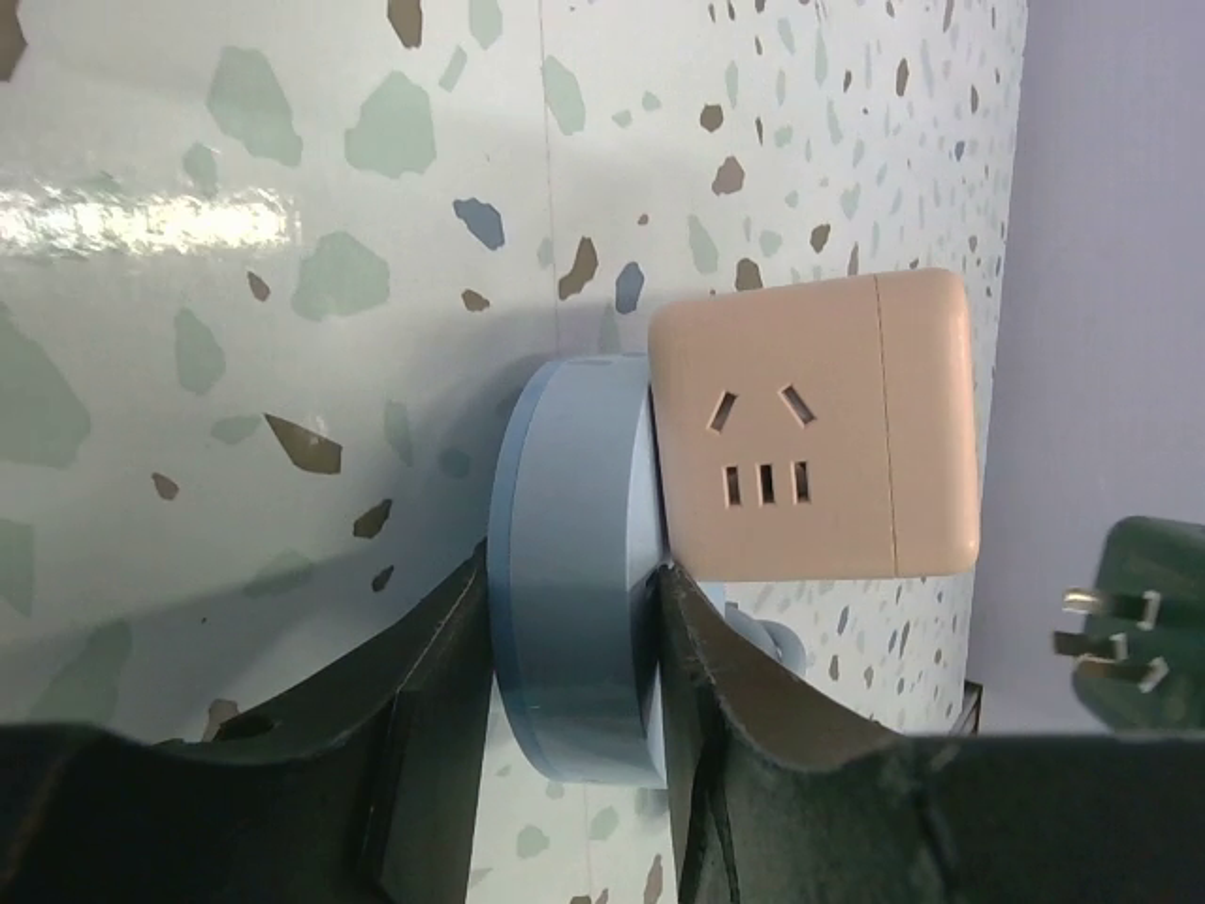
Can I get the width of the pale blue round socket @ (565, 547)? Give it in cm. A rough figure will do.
Something like 3cm.
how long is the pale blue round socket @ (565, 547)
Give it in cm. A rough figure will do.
Around 9cm, longest side.
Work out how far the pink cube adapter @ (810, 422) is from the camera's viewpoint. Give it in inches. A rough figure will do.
Maybe 5in.
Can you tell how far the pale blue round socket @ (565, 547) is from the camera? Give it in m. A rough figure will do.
It's roughly 0.13m from the lens.
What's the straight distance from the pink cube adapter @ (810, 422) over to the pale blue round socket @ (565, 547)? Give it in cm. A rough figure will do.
I'd say 5cm.
